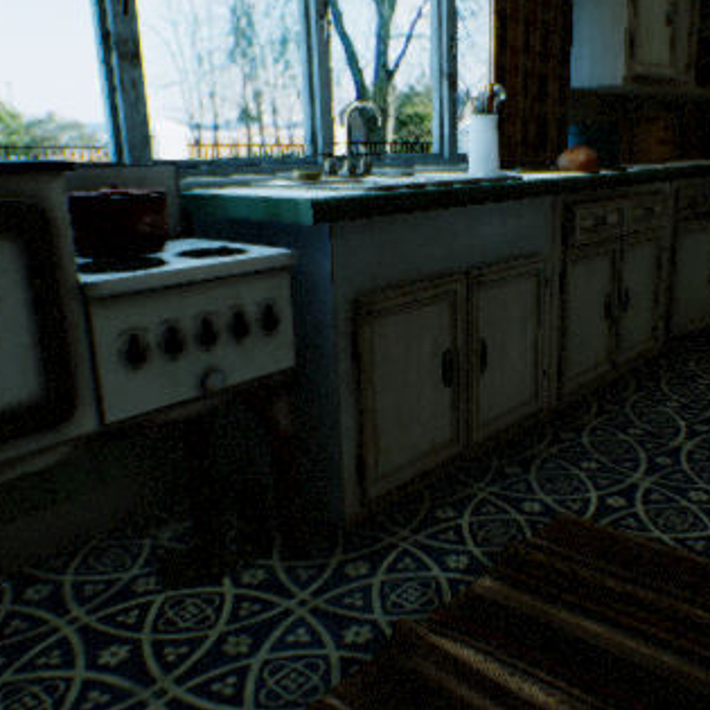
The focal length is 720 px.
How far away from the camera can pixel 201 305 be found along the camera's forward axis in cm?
192

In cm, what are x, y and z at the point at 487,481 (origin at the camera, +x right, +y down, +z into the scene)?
(53, 49, 277)

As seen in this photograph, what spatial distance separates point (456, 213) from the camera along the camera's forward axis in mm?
2528

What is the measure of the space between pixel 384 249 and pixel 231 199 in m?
0.50

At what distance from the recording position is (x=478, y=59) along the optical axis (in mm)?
69633

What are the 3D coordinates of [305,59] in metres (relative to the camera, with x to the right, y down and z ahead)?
(-0.19, -1.23, 3.00)

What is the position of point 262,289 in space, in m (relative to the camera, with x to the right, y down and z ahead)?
(-0.24, -0.19, 2.04)

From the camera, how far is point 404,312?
2.41 metres

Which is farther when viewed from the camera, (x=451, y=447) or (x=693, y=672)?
(x=451, y=447)

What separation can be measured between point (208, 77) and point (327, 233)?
72599mm

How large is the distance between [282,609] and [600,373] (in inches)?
84.5

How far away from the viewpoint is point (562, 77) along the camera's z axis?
397 centimetres

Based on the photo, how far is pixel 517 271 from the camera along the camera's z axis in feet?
9.31

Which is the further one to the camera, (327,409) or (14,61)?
(14,61)

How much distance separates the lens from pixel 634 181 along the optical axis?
3453mm

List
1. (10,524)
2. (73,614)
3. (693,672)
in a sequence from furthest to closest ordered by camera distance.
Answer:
(10,524) > (73,614) > (693,672)

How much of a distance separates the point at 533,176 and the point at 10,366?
2274 mm

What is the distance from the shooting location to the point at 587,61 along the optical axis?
13.1 ft

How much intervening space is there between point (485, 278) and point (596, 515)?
0.95 m

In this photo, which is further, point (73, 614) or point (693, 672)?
point (73, 614)

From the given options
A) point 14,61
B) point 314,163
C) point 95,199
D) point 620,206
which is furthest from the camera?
point 14,61

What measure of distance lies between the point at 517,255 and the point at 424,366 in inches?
26.8

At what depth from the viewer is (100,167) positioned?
87.3 inches
